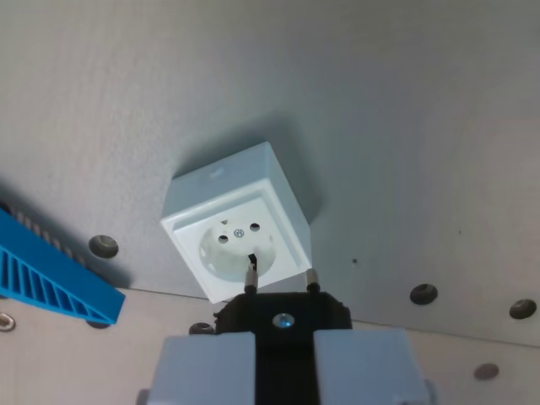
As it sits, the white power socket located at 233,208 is 49 mm tall.
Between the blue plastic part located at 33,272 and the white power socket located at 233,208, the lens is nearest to the white power socket.
